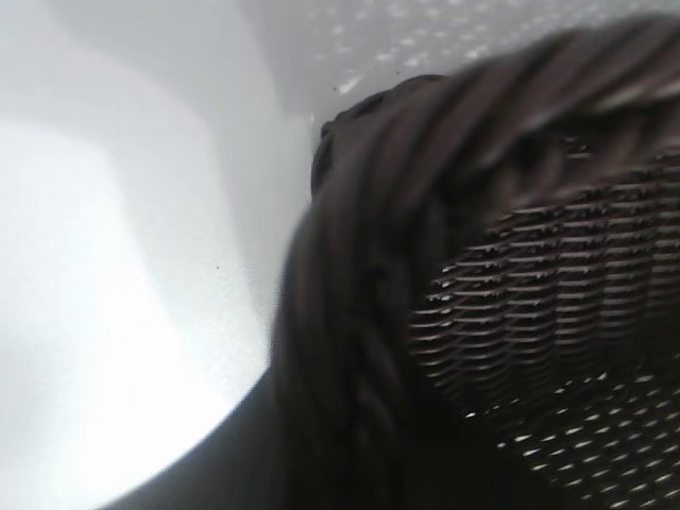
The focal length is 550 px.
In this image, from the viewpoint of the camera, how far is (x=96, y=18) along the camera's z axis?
14.7cm

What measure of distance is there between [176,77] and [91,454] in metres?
0.141

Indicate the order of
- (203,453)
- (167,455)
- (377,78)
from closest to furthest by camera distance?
1. (203,453)
2. (377,78)
3. (167,455)

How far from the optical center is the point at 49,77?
150mm

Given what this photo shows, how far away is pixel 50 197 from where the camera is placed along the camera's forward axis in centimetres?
16.3

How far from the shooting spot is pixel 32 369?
185mm

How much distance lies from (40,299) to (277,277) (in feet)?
0.245

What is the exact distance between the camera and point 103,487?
211 millimetres

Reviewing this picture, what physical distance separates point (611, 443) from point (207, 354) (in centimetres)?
16.5

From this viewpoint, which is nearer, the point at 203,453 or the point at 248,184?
the point at 203,453

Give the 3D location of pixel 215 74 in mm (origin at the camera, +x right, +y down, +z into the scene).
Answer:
(-38, -48, 158)

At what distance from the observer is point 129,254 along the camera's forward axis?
0.176m

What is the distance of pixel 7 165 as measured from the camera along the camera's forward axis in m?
0.157

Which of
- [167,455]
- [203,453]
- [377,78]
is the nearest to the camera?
[203,453]

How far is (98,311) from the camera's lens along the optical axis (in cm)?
18.1

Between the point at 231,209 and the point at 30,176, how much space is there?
0.057 metres

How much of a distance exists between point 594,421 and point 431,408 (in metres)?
0.174

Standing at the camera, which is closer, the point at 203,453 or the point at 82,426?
the point at 203,453

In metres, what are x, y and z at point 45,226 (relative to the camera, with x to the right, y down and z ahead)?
(-0.091, -0.004, 0.166)

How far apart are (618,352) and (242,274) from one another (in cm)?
16.3

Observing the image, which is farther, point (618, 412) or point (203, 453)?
point (618, 412)

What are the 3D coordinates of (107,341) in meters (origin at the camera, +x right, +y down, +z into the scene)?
(-0.081, 0.034, 0.187)

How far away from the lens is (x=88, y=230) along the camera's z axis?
0.170 metres
